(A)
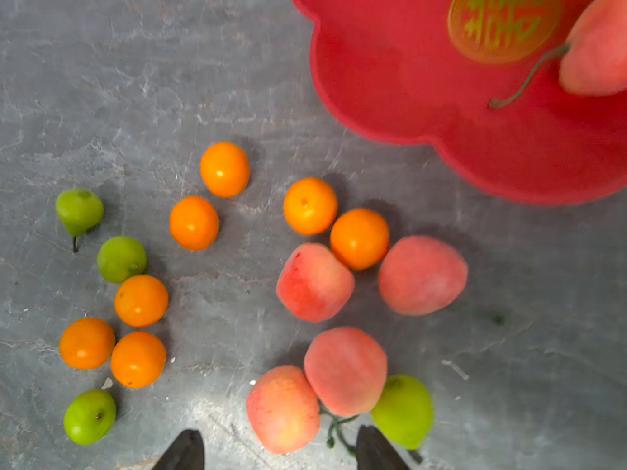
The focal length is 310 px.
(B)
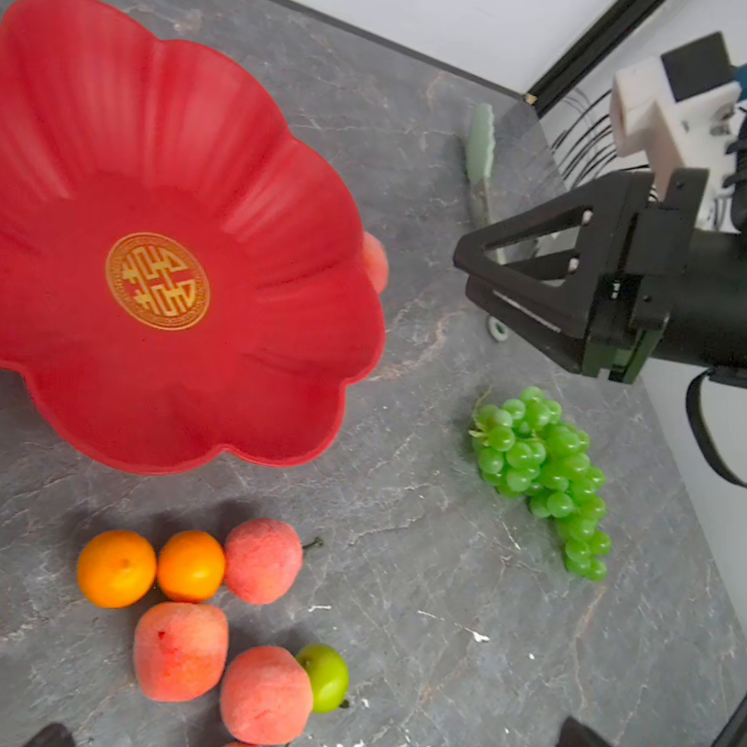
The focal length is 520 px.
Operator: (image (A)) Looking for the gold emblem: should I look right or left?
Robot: right
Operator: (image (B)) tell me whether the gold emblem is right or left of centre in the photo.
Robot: left
